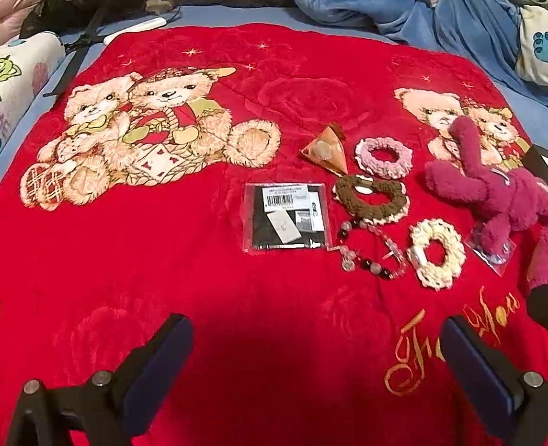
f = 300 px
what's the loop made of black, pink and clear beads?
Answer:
it looks like a beaded bracelet with a charm.
How much farther into the scene does the orange pouch at pixel (325, 149) lie than the red blanket at pixel (133, 266) (meters)? Number only.
Answer:
0.064
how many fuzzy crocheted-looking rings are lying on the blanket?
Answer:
there are three of them.
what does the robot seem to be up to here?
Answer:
it seems to be picking up or sorting small items laid out on a bed.
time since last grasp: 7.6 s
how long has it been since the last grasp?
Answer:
it's been 7.6 s since the last grasp.
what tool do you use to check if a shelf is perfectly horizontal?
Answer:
a spirit level
